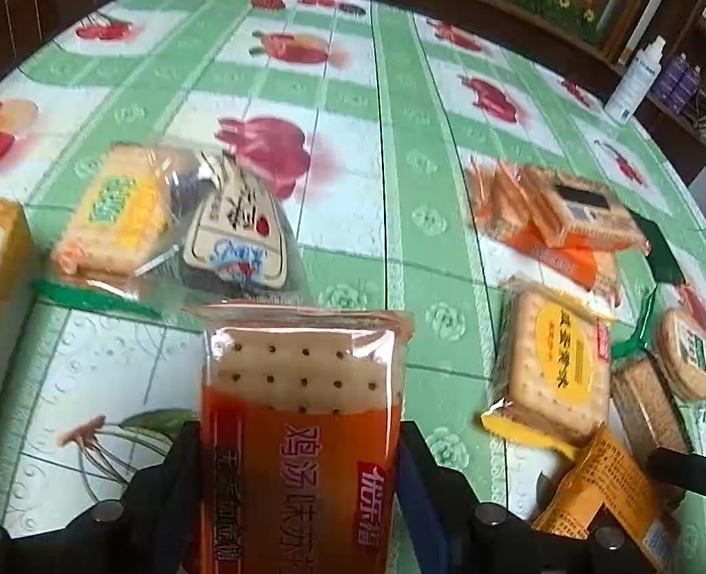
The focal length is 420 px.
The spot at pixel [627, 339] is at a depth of 24.6 centimeters.
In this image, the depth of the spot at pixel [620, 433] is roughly 20.0 centimeters.
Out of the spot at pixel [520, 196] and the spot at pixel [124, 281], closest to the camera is the spot at pixel [124, 281].
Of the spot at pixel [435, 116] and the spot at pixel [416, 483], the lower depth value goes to the spot at pixel [416, 483].
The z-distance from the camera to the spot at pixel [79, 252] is 15.2 centimeters.
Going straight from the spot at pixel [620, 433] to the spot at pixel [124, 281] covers 26.7 centimeters.
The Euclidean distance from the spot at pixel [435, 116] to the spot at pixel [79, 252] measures 28.9 centimeters.
